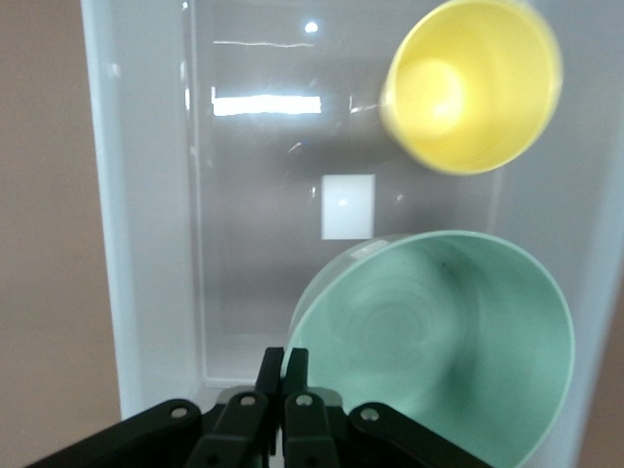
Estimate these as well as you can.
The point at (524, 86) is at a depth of 20.1 centimeters.
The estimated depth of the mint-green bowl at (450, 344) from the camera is 19.7 centimeters.
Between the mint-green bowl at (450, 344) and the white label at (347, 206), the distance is 12.0 centimeters.
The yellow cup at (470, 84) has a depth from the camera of 24.5 centimeters.
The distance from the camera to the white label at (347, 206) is 27.9 centimeters.
